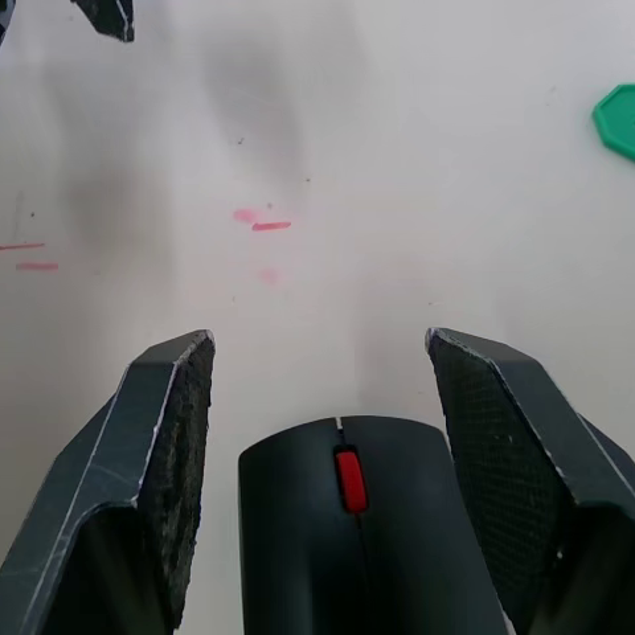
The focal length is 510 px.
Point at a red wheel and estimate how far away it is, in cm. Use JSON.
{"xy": [348, 480], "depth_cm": 12.3}
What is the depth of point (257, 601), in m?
0.120
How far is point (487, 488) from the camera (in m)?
0.074
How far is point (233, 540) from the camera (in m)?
0.147
